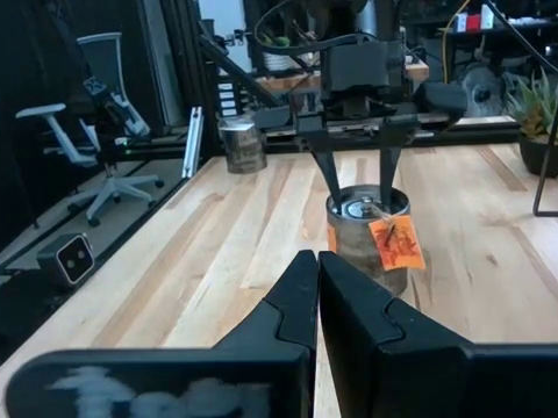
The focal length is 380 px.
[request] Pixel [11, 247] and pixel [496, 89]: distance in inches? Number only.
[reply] 152.2
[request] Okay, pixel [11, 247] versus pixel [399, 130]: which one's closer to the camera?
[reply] pixel [399, 130]
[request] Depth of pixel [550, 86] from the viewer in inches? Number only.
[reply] 21.1
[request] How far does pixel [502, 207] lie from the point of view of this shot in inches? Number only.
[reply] 18.8
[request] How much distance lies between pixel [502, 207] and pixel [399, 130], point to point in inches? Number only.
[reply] 9.8
